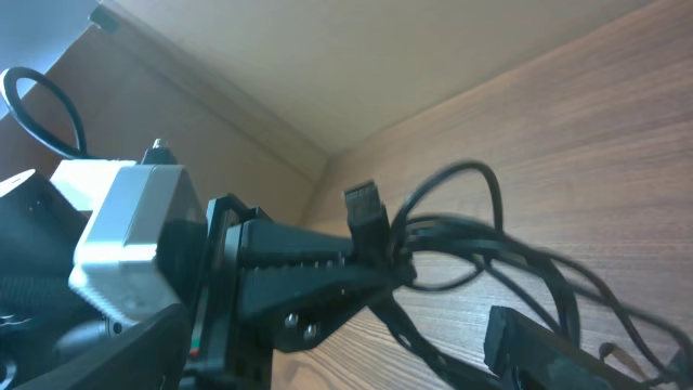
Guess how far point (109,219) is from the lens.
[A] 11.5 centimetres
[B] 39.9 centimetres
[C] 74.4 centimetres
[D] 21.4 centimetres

A

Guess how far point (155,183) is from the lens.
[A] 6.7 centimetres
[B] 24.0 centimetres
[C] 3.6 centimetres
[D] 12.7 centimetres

D

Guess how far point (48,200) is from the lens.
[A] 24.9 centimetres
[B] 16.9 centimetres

B

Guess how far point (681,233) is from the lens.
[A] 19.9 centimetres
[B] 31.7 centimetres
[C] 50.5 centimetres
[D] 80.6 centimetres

B

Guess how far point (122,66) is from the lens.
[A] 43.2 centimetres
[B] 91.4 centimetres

B

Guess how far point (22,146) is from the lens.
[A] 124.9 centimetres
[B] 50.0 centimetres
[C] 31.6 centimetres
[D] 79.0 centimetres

D

